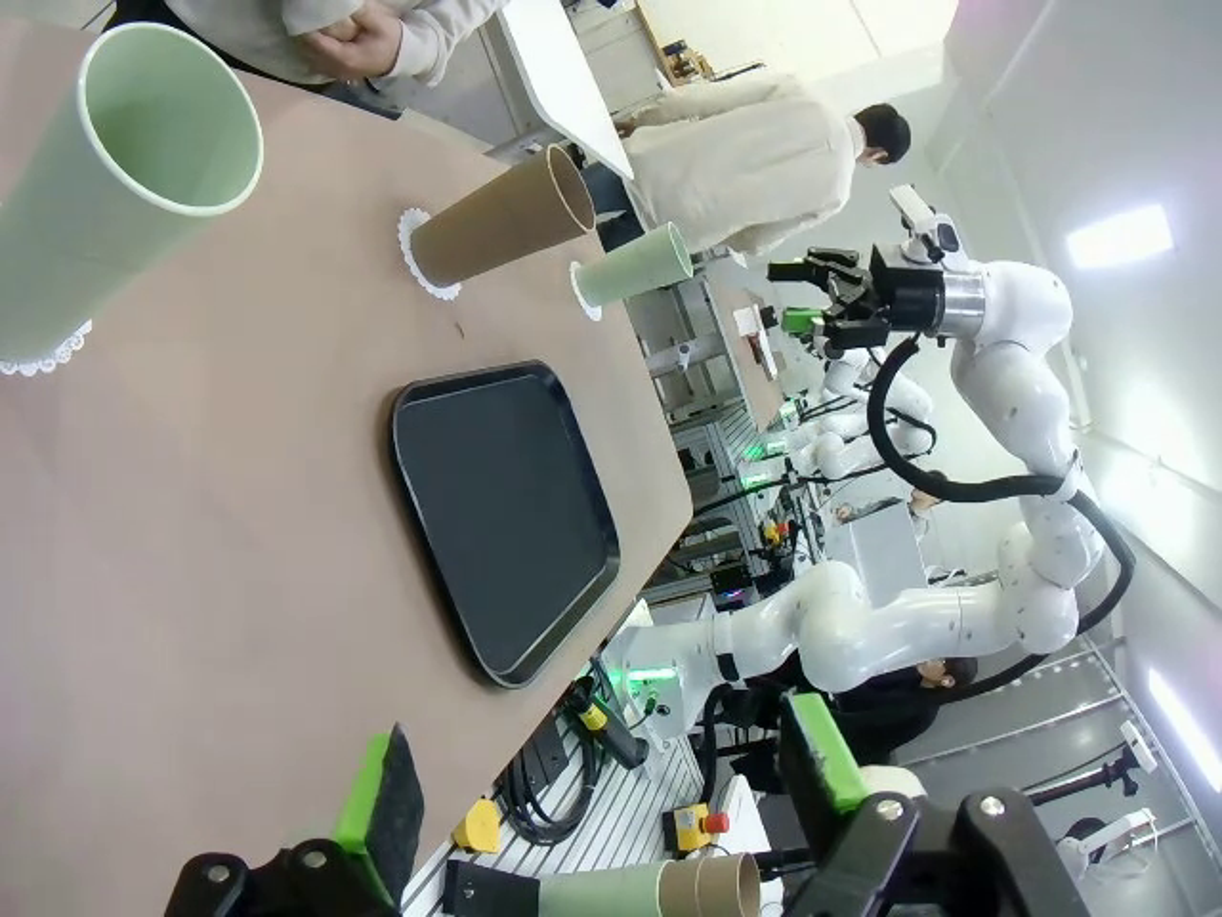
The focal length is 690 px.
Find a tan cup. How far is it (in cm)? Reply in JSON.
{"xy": [531, 209], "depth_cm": 56.2}
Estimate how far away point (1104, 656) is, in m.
3.29
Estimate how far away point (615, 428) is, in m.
0.97
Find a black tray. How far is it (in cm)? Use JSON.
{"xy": [489, 453], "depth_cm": 63.5}
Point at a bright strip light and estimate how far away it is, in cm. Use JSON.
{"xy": [1173, 711], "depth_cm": 270.2}
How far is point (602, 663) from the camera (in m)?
1.00
